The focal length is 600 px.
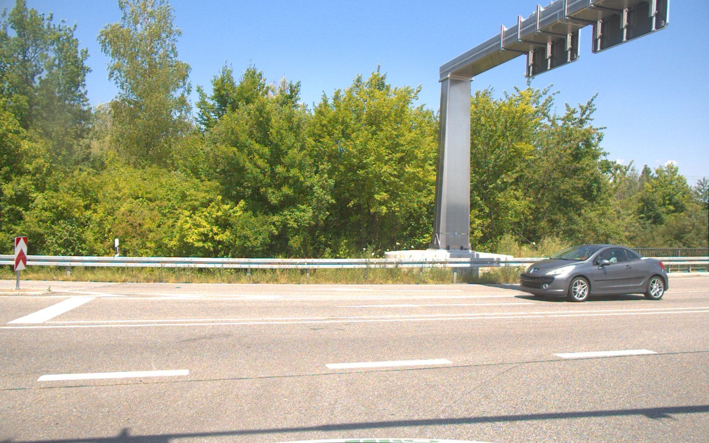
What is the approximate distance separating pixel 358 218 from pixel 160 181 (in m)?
8.75

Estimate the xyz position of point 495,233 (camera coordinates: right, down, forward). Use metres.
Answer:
(6.51, 0.71, 28.85)

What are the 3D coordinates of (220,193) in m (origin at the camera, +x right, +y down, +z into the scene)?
(-5.25, -0.87, 22.40)

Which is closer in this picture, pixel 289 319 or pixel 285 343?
pixel 285 343

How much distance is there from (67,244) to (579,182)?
23513 millimetres

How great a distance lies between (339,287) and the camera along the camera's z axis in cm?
1795

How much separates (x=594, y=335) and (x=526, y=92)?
22840 mm

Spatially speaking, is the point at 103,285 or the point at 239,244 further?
the point at 239,244

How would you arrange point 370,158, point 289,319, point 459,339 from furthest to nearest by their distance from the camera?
point 370,158, point 289,319, point 459,339

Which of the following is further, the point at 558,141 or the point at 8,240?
the point at 558,141

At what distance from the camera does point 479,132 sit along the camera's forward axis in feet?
92.8

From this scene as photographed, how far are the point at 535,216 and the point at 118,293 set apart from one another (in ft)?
73.2

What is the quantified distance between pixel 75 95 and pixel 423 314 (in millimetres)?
21293

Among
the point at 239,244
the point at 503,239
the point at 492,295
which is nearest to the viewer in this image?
the point at 492,295

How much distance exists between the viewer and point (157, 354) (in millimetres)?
7172

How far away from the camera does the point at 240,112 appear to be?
23.1 m

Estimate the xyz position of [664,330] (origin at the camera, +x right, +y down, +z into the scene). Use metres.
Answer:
(4.93, 1.74, 9.65)

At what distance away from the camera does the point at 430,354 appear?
741 centimetres

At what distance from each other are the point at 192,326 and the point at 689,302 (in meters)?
11.8

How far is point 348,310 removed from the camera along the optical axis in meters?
11.9

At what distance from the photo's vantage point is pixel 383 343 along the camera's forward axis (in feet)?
26.6

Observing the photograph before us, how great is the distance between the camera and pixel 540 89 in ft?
112

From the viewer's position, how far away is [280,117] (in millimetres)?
21539
